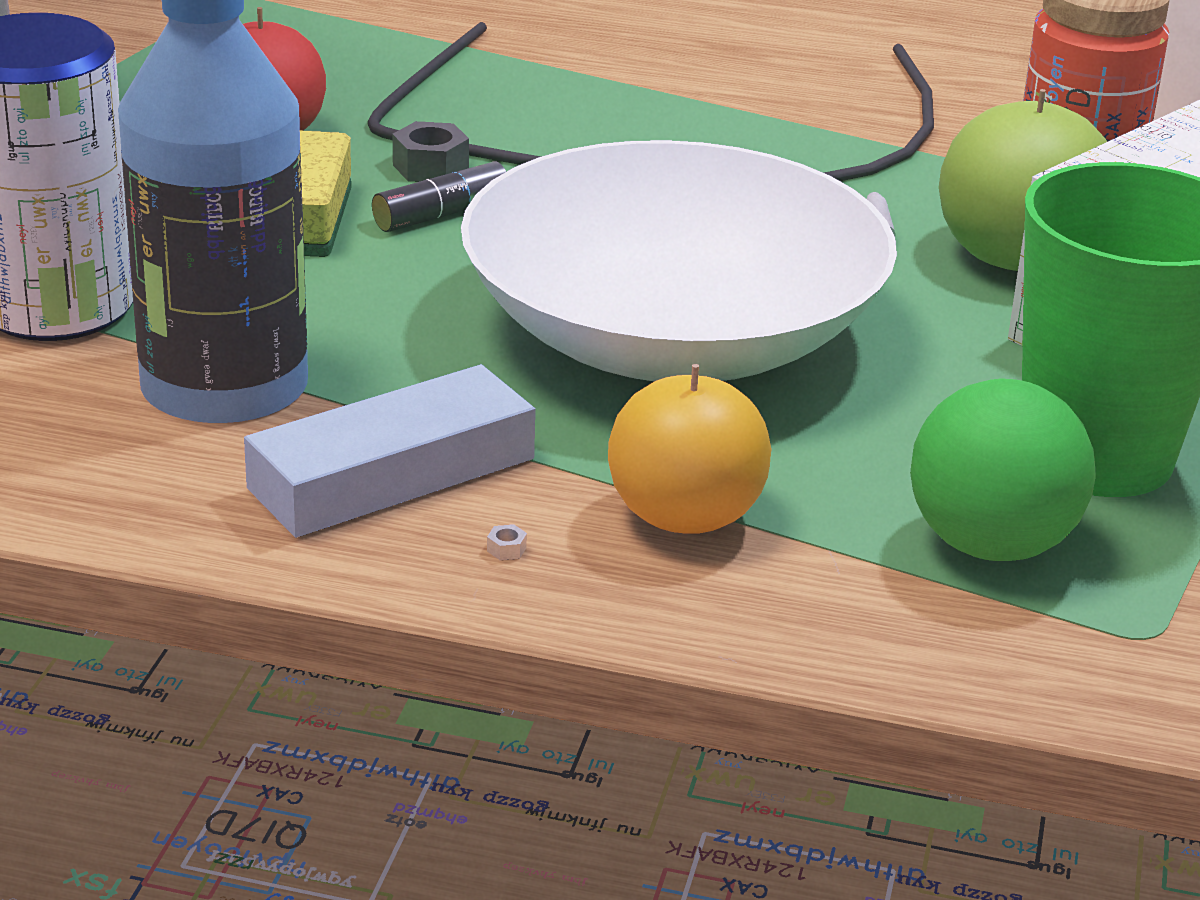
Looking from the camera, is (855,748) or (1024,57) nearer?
(855,748)

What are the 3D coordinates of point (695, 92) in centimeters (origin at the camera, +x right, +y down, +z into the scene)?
(5.0, -18.7, 120.9)

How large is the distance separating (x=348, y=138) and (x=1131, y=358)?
40.3 cm

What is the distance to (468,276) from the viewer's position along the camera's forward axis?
40.39 inches

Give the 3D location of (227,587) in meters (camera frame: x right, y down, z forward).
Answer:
(-0.133, 0.049, 0.824)

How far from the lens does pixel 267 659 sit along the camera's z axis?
2.726 feet

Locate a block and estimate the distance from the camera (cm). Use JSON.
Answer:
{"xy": [388, 449], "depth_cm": 85.9}

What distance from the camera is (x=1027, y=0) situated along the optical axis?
1338 millimetres

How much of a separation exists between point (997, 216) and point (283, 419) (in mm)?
326

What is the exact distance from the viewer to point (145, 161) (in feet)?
2.83

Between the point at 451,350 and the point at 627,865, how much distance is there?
2.367ft

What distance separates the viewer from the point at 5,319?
0.96m

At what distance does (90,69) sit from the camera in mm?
910

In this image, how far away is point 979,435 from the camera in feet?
2.68

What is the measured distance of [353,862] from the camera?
5.243 feet

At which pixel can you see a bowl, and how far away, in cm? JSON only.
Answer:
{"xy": [677, 256], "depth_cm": 103.2}

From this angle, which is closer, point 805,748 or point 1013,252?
point 805,748

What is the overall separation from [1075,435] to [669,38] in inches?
20.24

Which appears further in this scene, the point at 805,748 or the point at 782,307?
the point at 782,307
